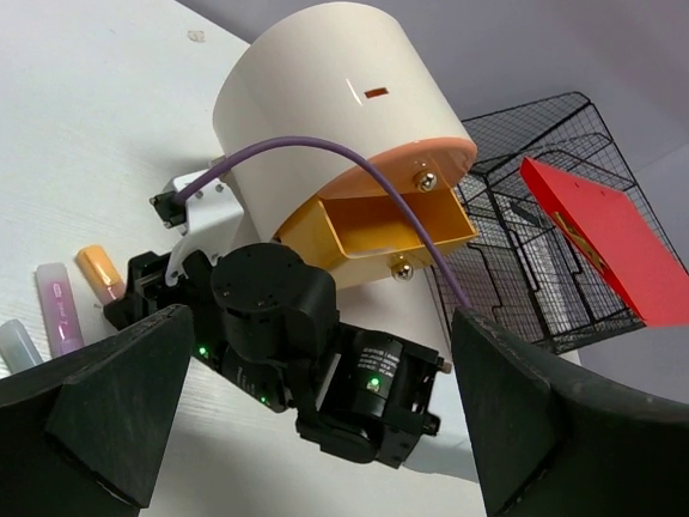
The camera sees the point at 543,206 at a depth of 0.568 metres.
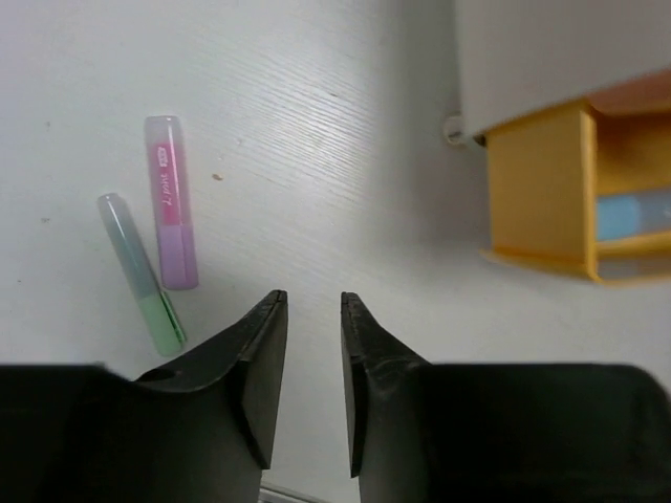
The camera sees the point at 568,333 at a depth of 0.340 metres.
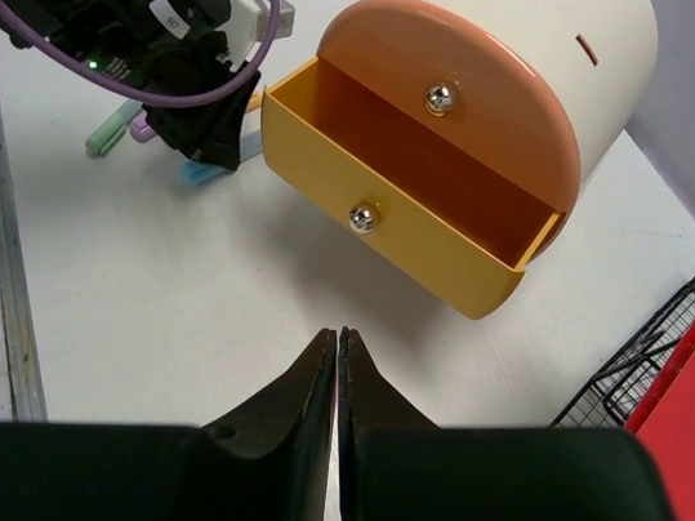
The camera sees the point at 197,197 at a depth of 0.525 metres.
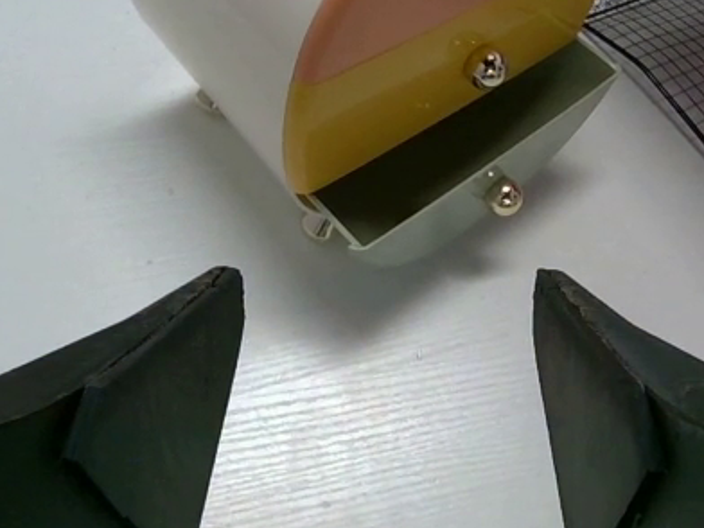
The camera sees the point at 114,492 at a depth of 0.093 metres.
